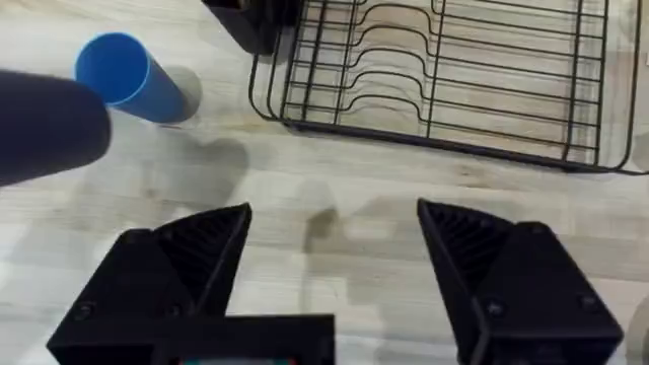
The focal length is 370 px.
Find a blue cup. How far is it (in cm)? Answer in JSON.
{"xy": [128, 70], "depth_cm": 42.7}
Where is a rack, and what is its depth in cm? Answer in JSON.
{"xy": [436, 82], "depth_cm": 45.5}
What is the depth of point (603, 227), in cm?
42.3
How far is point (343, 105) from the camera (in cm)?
45.5
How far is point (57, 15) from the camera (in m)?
0.492
